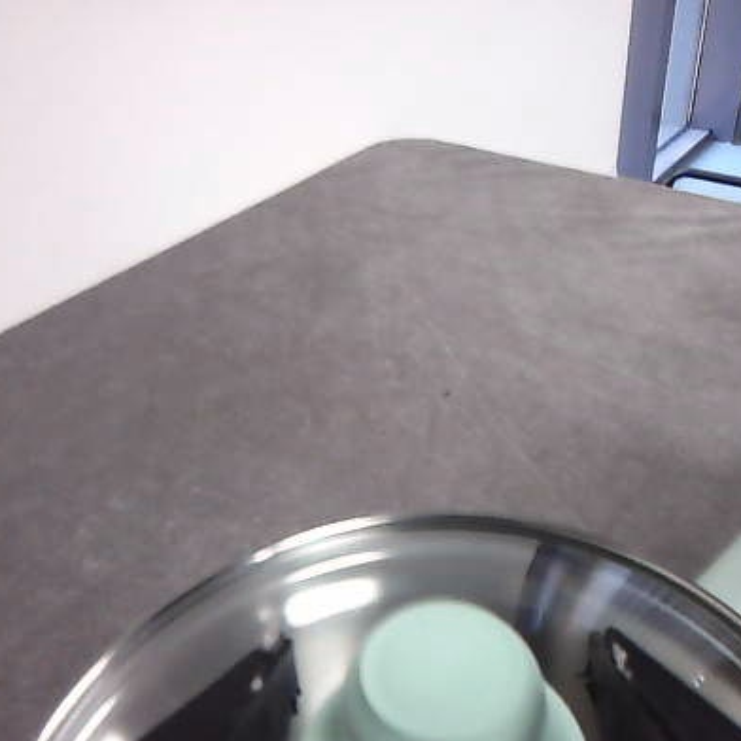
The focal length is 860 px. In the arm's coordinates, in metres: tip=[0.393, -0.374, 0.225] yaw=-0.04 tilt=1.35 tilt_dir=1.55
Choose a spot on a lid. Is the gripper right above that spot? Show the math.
Lid: at (320, 586)
Where the gripper would land: (445, 636)
Gap right in the picture ~ -0.033 m
Gap up in the picture ~ 0.058 m
Picture right, in the arm's axes = (cos(yaw), sin(yaw)) = (cos(-0.04), sin(-0.04)) = (0.999, -0.040)
Picture up, in the arm's axes = (-sin(yaw), cos(yaw)) = (0.040, 0.999)
Move = gap right * picture right + gap up * picture up = -0.033 * (0.999, -0.040) + 0.058 * (0.040, 0.999) = (-0.031, 0.059) m
Goal = tip + move = (0.393, -0.374) + (-0.031, 0.059) = (0.362, -0.315) m
Length of the move = sqrt((-0.031)**2 + 0.059**2) = 0.067 m
Lined up (within 0.02 m)? 0.067 >= 0.02, so no
